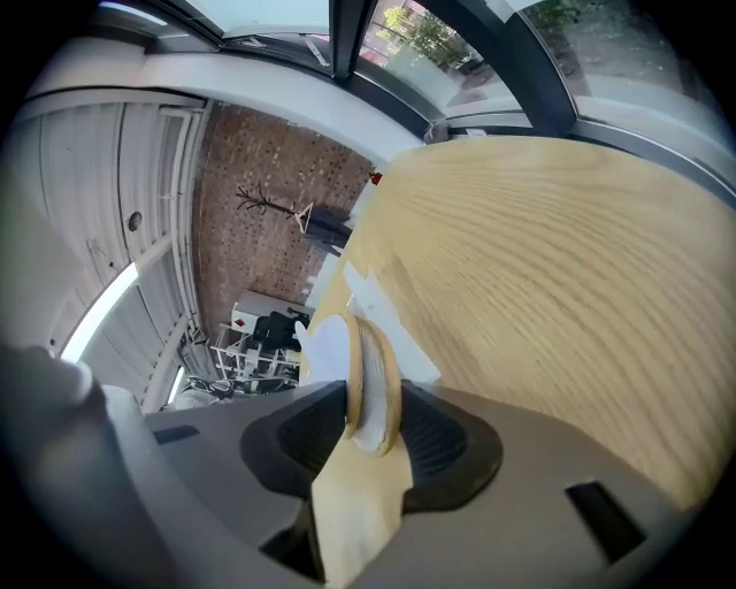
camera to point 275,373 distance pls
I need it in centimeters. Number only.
384.2
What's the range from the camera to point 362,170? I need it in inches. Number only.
75.4
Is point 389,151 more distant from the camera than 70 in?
No.
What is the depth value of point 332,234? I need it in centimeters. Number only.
217.8
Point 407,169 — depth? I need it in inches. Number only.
9.1
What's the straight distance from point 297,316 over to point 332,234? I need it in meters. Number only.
1.284
